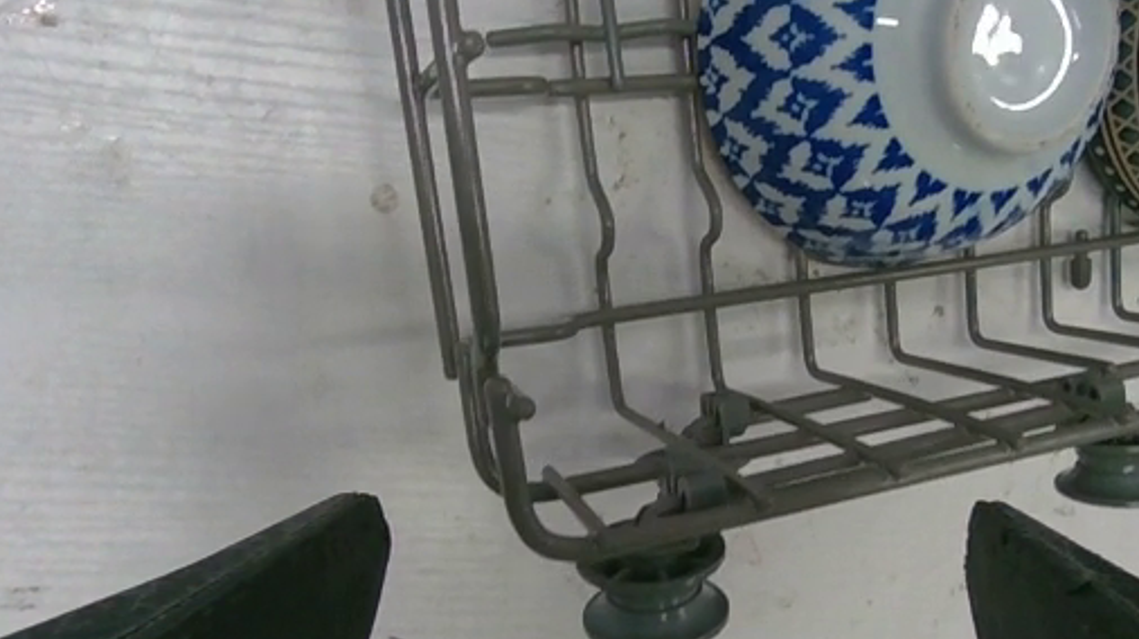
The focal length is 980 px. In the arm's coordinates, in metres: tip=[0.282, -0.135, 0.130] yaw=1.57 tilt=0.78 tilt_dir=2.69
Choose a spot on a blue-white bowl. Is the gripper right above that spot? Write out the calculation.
Blue-white bowl: pixel (906, 16)
Spot straight below the gripper: (510, 384)
Gap right in the picture ~ 0.077 m
Gap up in the picture ~ 0.089 m
Picture right, in the arm's axes = (cos(yaw), sin(yaw)) = (cos(1.57), sin(1.57)) = (0.001, 1.000)
Picture up, in the arm's axes = (-sin(yaw), cos(yaw)) = (-1.000, 0.001)
Move = gap right * picture right + gap up * picture up = 0.077 * (0.001, 1.000) + 0.089 * (-1.000, 0.001) = (-0.089, 0.077) m
New position = tip + move = (0.282, -0.135) + (-0.089, 0.077) = (0.193, -0.058) m
Distance to move = sqrt((-0.089)**2 + 0.077**2) = 0.118 m
Lined up (within 0.02 m)? 0.118 >= 0.02, so no
